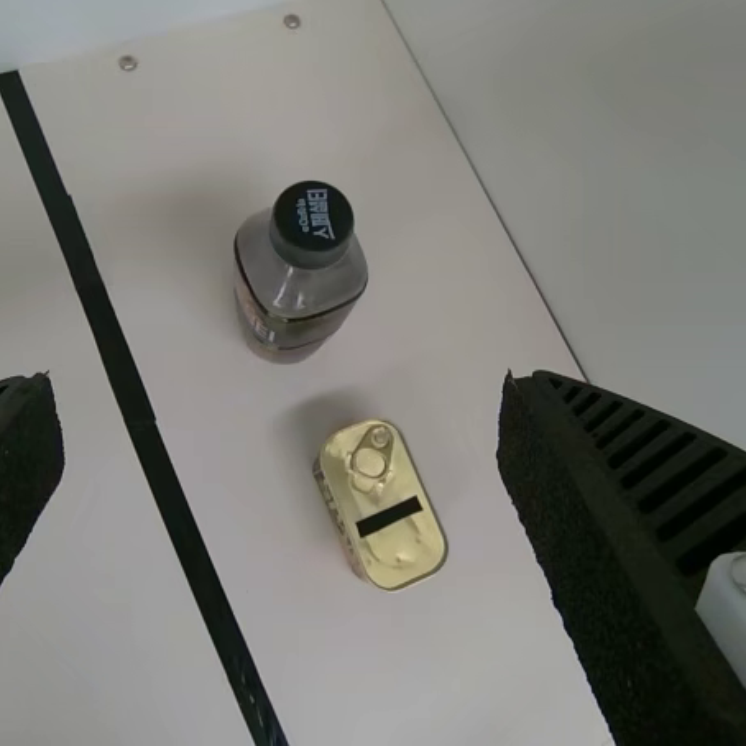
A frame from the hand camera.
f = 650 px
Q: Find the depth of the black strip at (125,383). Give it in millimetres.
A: It's about 434 mm away.
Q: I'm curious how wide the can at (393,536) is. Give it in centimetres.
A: Around 5.8 cm across.
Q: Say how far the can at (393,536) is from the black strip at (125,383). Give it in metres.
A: Somewhere around 0.202 m.
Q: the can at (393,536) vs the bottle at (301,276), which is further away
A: The can, by depth.
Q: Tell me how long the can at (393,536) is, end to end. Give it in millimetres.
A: Looks like 100 mm.
